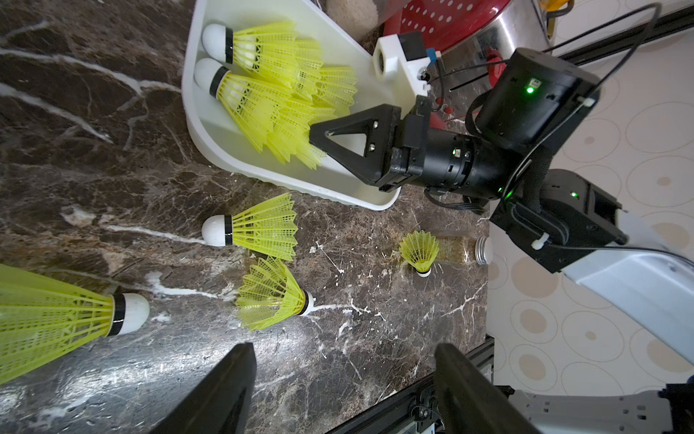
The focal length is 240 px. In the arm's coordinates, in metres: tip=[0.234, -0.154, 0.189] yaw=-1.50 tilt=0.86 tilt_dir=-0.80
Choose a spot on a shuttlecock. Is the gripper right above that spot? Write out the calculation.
Shuttlecock: pixel (59, 308)
Where the gripper would land: (216, 280)
Error right in the picture: about -0.093 m
Error up in the picture: about 0.004 m
Picture right, in the arm's axes = (cos(yaw), sin(yaw)) = (cos(-1.50), sin(-1.50)) = (0.071, -0.997)
Picture up, in the arm's axes = (-sin(yaw), cos(yaw)) = (0.997, 0.071)
Move = error right * picture right + error up * picture up = -0.093 * (0.071, -0.997) + 0.004 * (0.997, 0.071) = (-0.003, 0.093) m
New position = tip + move = (0.234, -0.154) + (-0.003, 0.093) = (0.231, -0.061) m
Length of the move = sqrt((-0.003)^2 + 0.093^2) = 0.093 m
Lined up (within 0.02 m)? 0.093 >= 0.02, so no
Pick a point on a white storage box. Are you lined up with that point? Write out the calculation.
White storage box: pixel (230, 158)
Where the gripper would land: (216, 280)
Error right in the picture: about -0.009 m (measured in the arm's xy plane; from this camera angle, the point appears right of the landing spot)
Error up in the picture: about 0.094 m
Picture right, in the arm's axes = (cos(yaw), sin(yaw)) = (cos(-1.50), sin(-1.50)) = (0.071, -0.997)
Picture up, in the arm's axes = (-sin(yaw), cos(yaw)) = (0.997, 0.071)
Move = error right * picture right + error up * picture up = -0.009 * (0.071, -0.997) + 0.094 * (0.997, 0.071) = (0.093, 0.016) m
New position = tip + move = (0.234, -0.154) + (0.093, 0.016) = (0.327, -0.138) m
Length of the move = sqrt(0.093^2 + 0.016^2) = 0.094 m
Lined up (within 0.02 m)? 0.094 >= 0.02, so no
